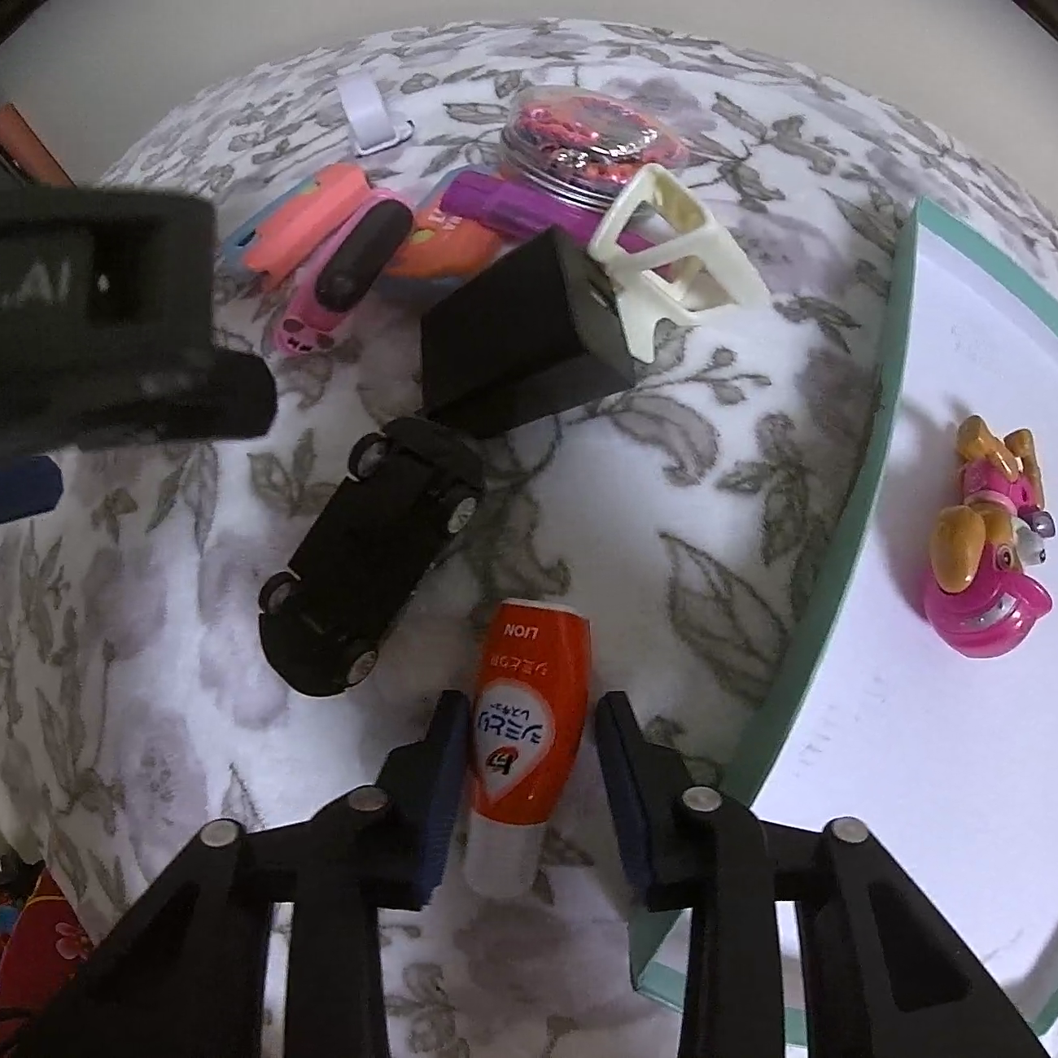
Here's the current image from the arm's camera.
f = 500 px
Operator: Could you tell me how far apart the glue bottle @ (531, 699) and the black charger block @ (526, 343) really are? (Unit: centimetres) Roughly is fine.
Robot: 8
